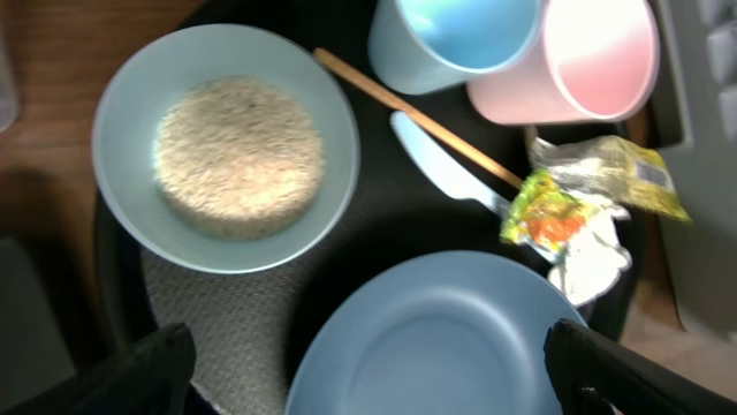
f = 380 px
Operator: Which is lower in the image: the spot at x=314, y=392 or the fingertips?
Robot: the spot at x=314, y=392
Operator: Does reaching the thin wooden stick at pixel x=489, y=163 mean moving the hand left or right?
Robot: right
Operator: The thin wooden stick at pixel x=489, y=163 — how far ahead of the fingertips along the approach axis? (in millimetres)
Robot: about 176 mm
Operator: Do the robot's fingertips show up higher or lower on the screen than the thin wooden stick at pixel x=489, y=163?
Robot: lower
